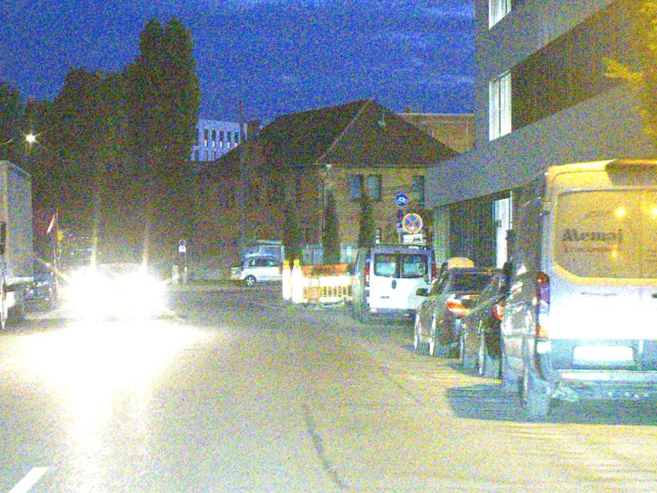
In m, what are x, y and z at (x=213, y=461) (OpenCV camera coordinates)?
(-0.86, 1.59, 15.80)

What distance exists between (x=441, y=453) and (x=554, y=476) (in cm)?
159

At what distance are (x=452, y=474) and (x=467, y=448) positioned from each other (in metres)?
2.22

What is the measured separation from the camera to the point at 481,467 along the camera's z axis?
614 inches

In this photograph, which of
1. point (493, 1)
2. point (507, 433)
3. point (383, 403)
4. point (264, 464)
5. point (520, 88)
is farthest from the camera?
point (493, 1)

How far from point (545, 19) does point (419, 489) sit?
4446 centimetres

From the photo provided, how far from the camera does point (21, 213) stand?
162ft

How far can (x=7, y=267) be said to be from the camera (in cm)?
4764

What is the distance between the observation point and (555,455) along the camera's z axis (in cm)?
1683

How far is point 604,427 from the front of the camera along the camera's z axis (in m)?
19.7

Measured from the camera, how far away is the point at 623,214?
65.8ft

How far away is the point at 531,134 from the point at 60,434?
142ft

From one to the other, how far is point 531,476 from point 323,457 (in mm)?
1863

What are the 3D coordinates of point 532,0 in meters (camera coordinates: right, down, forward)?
(5.87, -7.03, 61.11)

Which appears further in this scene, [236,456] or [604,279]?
[604,279]

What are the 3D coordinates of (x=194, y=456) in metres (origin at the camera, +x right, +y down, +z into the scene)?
(-1.03, 1.59, 16.17)

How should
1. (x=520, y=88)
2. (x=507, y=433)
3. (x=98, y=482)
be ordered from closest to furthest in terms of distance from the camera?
1. (x=98, y=482)
2. (x=507, y=433)
3. (x=520, y=88)

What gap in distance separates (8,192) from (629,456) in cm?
3311

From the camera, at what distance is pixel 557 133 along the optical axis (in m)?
55.3

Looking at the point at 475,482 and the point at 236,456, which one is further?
the point at 236,456

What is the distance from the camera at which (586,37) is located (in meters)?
51.3

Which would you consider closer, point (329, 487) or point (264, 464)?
point (329, 487)

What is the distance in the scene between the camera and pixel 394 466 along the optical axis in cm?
1566
